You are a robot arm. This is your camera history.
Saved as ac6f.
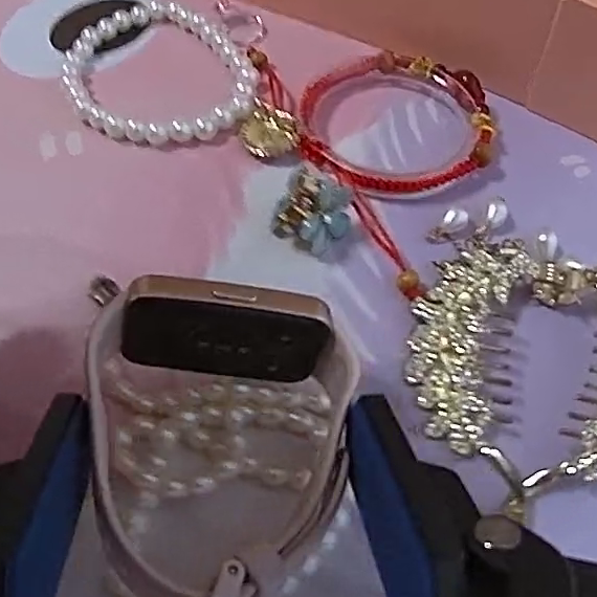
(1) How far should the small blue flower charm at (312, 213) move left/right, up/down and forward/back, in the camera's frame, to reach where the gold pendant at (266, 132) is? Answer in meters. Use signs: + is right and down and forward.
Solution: (-0.011, -0.026, 0.024)
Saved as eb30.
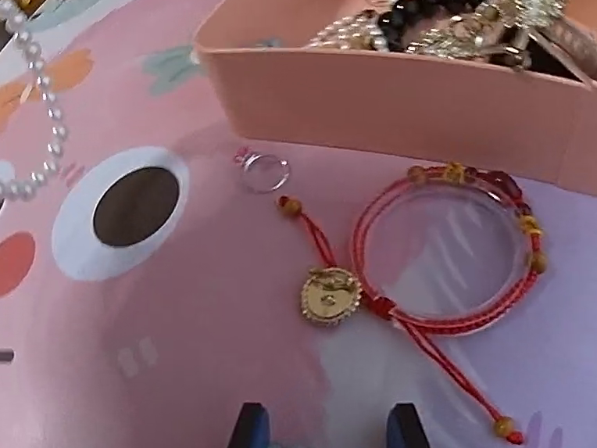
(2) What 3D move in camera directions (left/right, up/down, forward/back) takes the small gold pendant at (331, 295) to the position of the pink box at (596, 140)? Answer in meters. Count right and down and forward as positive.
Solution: (0.087, -0.051, -0.014)
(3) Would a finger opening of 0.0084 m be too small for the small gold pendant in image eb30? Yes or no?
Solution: Yes
